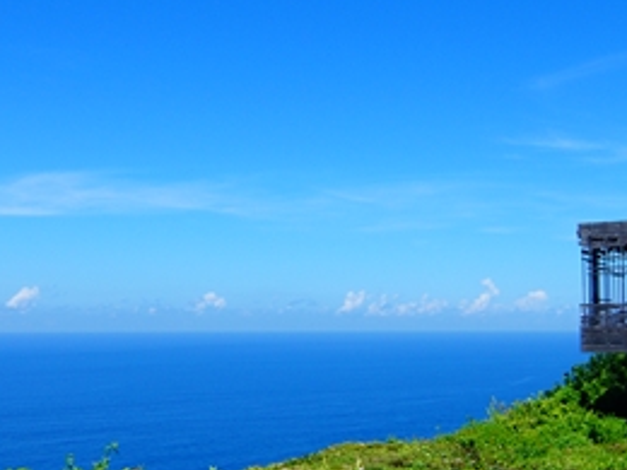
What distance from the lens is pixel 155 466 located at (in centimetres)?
5902

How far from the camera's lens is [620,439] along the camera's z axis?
773 inches

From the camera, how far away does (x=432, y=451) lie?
17.1 metres

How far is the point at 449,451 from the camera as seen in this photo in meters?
17.1

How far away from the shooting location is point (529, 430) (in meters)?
20.0

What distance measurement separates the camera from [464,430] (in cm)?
2121

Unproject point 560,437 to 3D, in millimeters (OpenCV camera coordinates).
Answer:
(4812, 3940, 18844)

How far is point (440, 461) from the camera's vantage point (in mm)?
15669

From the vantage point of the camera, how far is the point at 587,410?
2232cm

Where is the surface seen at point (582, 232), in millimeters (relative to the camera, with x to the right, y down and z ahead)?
(6164, -51, 22130)

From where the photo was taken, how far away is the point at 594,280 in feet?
71.9

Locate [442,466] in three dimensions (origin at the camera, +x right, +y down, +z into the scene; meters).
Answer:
(2.00, 3.58, 15.10)
